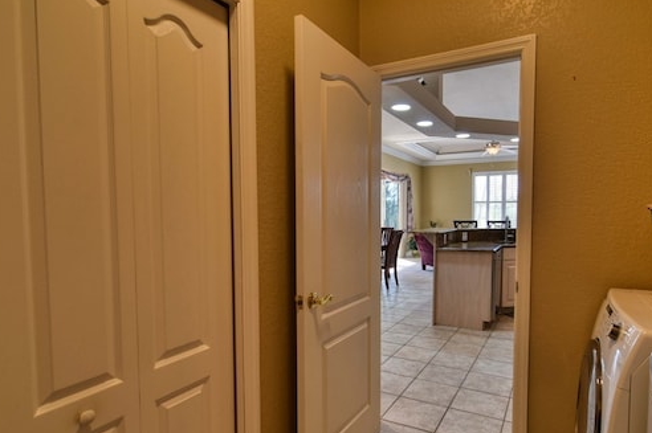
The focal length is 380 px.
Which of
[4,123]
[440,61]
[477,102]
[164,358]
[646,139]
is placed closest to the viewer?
[4,123]

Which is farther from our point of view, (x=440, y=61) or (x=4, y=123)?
(x=440, y=61)

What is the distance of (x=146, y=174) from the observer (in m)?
1.08

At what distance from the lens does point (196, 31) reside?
48.9 inches

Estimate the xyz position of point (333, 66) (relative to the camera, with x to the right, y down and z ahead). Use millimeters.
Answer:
(33, -608, 1601)

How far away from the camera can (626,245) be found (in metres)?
1.55

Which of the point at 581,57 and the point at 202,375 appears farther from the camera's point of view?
the point at 581,57

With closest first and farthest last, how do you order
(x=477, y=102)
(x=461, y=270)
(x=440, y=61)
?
1. (x=440, y=61)
2. (x=461, y=270)
3. (x=477, y=102)

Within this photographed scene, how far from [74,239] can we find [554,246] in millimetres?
1779

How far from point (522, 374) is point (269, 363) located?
1.18 metres

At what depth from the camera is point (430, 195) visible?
34.5ft

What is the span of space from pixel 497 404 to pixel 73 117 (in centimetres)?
269

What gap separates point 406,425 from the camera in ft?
7.16

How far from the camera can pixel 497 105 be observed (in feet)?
17.1

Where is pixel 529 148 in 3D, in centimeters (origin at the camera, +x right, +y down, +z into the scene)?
(91, -30, 170)

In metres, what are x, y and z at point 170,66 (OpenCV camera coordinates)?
(-0.45, -0.43, 1.16)

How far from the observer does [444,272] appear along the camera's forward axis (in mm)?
4176

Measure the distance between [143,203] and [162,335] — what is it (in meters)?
0.39

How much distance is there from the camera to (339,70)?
1.65 m

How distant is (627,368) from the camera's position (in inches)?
37.1

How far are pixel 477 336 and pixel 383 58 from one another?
9.62ft

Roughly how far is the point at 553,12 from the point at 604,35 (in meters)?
0.23
